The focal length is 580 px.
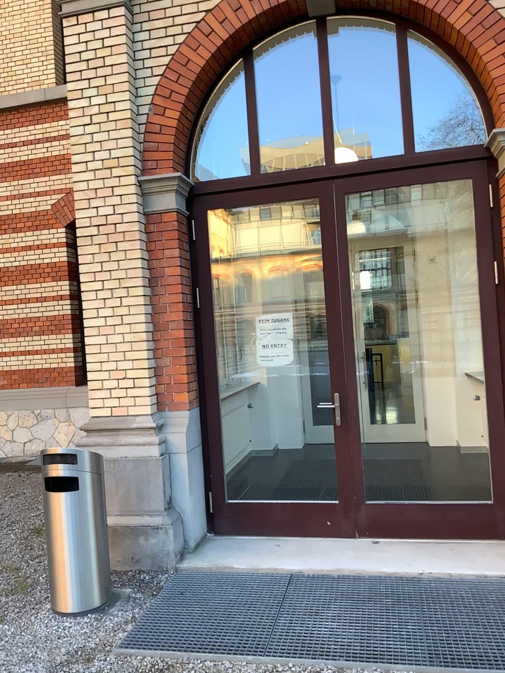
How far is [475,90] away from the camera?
13.5 feet

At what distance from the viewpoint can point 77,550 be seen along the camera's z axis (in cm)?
354

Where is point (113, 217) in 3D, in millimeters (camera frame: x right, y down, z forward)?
(-1062, -905, 4381)

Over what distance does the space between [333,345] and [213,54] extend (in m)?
2.44

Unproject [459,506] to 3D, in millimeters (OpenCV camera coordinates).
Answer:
(1508, 1241, 4232)

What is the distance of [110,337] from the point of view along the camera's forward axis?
4.41 meters

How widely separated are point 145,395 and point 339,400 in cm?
147

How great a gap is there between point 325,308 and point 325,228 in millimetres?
605

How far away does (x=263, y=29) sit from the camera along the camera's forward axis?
14.4 ft

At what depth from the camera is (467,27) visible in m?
3.97

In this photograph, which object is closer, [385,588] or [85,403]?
[385,588]

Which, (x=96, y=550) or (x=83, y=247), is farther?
(x=83, y=247)

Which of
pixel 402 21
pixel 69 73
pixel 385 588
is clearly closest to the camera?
pixel 385 588

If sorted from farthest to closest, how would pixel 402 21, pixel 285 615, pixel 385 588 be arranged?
1. pixel 402 21
2. pixel 385 588
3. pixel 285 615

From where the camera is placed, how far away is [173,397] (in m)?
4.44

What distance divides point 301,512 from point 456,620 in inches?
61.2

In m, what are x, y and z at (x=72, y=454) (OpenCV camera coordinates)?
(-1.13, 0.74, 3.62)

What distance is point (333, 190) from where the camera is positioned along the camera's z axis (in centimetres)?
433

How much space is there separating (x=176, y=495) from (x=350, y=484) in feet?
4.33

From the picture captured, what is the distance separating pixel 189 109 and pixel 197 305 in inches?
59.8

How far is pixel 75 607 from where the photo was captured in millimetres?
3495

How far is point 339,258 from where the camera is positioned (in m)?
4.41

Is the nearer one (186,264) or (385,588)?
(385,588)
